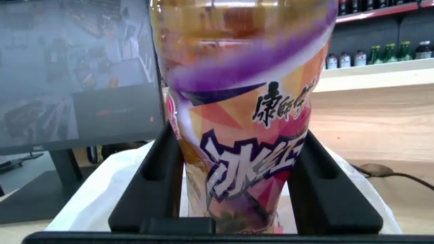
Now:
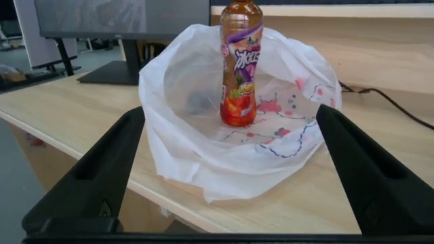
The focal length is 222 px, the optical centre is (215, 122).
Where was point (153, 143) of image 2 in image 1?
out of view
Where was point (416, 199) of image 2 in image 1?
on the gripper
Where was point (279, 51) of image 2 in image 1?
hidden
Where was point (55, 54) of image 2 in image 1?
out of view
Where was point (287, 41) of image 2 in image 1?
hidden
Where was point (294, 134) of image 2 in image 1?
out of view
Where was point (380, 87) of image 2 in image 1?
[399, 161]
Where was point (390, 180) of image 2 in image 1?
on the gripper
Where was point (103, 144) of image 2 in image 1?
on the gripper
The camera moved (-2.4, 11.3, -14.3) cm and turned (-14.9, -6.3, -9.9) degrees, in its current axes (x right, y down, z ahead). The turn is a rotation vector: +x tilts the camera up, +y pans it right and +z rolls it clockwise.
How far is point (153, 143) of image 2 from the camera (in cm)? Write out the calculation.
Match in image 1: out of view, so can't triangulate
Estimated depth ~ 27.2 cm
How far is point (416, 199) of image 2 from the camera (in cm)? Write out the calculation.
Match in image 1: it moves with the camera, so can't triangulate
Estimated depth ~ 6.6 cm
